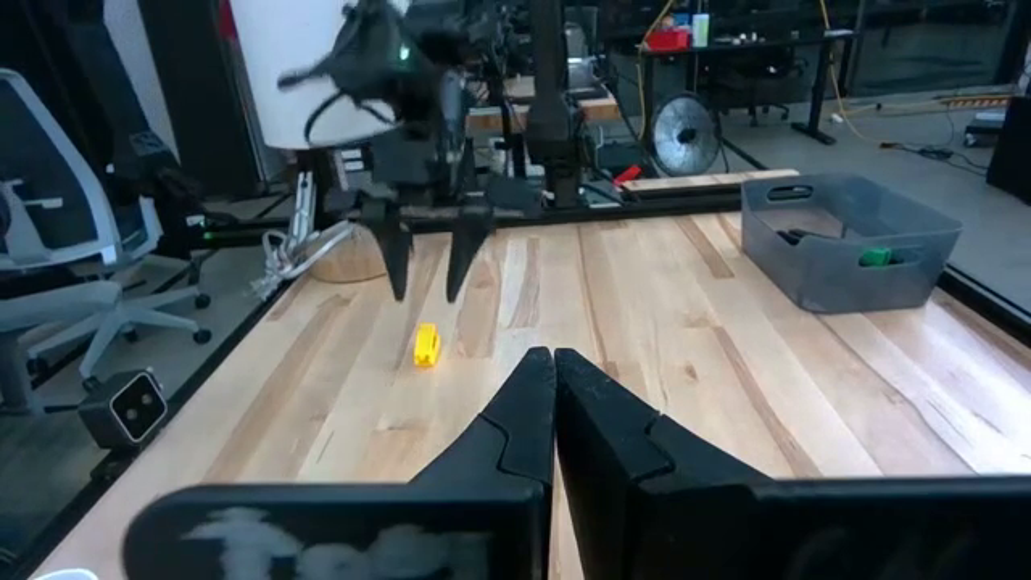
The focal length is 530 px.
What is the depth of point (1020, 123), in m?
2.58
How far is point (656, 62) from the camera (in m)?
3.43
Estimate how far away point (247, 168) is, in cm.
367.5
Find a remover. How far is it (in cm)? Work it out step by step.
Location: (422, 342)
Edges: (426, 323), (426, 368)
Apparent span = 368 - 323 = 45 px
True span: about 4.2 cm
Depth = focal length * true span / apparent span = 530 * 4.2 / 45 = 49.5 cm
